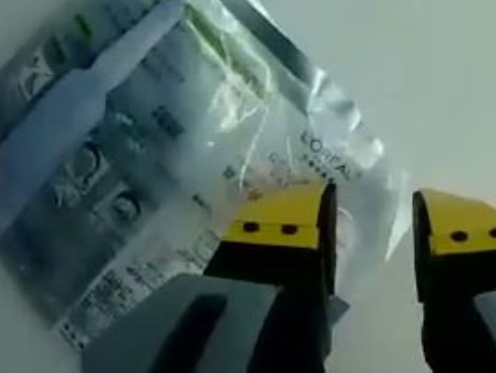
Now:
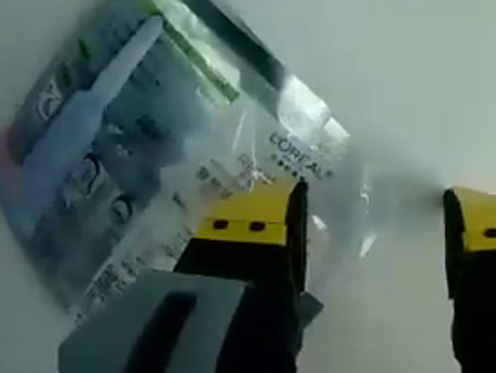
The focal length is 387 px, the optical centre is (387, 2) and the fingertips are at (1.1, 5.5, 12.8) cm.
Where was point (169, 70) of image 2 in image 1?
[189, 58]
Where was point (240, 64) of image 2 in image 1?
[268, 58]
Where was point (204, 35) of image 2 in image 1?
[230, 23]
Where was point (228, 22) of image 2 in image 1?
[255, 13]
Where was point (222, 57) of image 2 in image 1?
[249, 49]
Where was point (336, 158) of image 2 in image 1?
[367, 160]
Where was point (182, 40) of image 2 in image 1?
[204, 28]
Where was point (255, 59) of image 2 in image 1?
[283, 54]
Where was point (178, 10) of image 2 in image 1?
out of view
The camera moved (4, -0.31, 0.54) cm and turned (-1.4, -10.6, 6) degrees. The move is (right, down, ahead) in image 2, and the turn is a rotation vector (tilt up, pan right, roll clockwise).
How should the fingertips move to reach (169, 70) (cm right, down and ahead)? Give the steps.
In image 1: (189, 58)
Lens distortion: too large to triangulate
Estimated depth ~ 13.3 cm
Right of the camera ~ -8.6 cm
Down from the camera ~ 2.7 cm
From the fingertips = (right, down, depth) - fingertips = (-8.6, 2.7, 13.3) - (1.1, 5.5, 12.8) = (-9.7, -2.8, 0.5) cm
Between the fingers? no
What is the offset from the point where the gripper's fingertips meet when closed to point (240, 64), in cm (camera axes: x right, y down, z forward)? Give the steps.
In image 1: (268, 58)
Lens distortion: small
Without the rotation = (268, 58) rotated by (1.4, 10.6, -6) degrees = (349, 54)
Shift in x = 349 - 240 = 109 px
Pixels from centre = 349 - 387 = -38 px
Depth = (focal length * move right - pixels from centre * move ahead) / shift = (387 * 4 - (-38) * 0.54) / 109 = (1548 - (-20.52)) / 109 = 1568.52 / 109 = 14.4 cm
Right of the camera ~ -5.8 cm
Down from the camera ~ 2.5 cm
From the fingertips = (right, down, depth) - fingertips = (-5.8, 2.5, 14.4) - (1.1, 5.5, 12.8) = (-6.9, -3.0, 1.6) cm
Between the fingers? no
